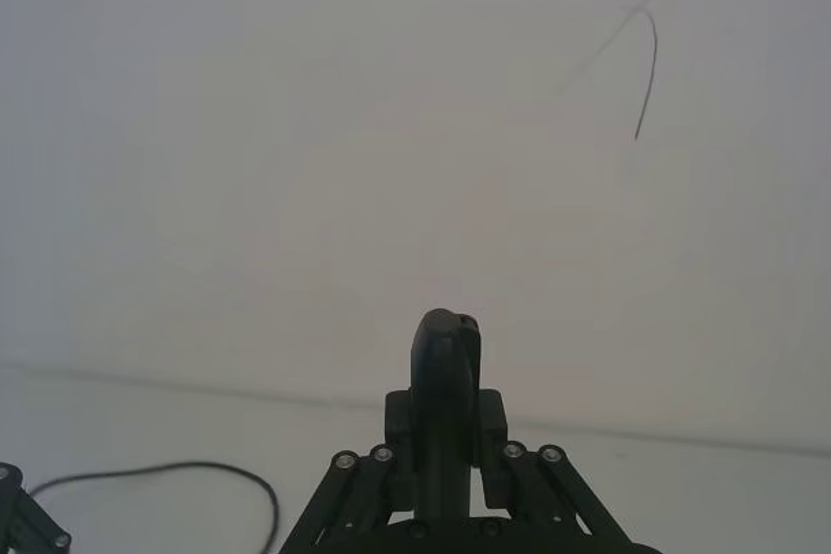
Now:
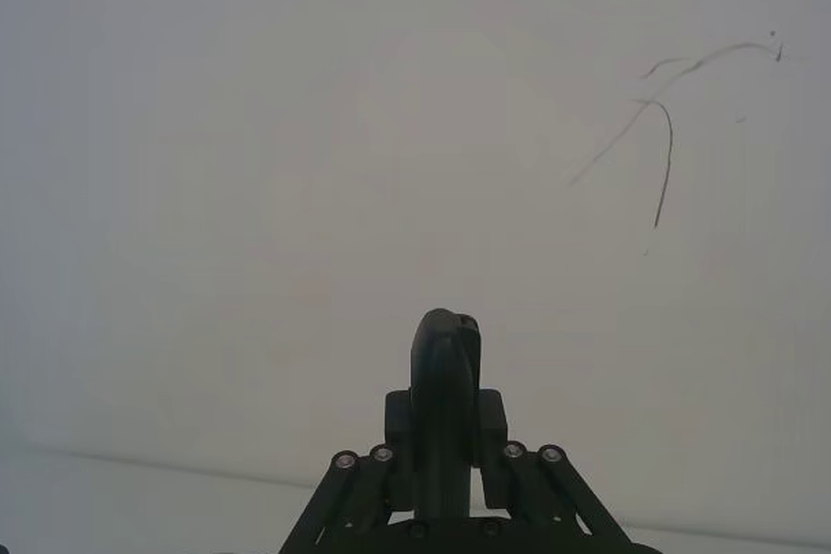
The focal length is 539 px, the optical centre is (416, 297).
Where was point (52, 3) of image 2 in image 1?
out of view
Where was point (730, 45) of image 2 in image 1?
out of view
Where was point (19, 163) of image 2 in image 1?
out of view
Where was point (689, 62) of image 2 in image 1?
out of view
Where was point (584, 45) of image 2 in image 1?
out of view
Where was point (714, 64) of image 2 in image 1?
out of view
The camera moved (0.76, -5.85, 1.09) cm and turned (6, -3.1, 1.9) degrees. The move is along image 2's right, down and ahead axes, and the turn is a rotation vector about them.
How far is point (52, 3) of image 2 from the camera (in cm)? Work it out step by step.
In image 1: out of view, so can't triangulate
Estimated depth ≈ 52.8 cm
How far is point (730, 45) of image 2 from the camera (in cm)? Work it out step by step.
In image 1: out of view, so can't triangulate
Estimated depth ≈ 41.5 cm
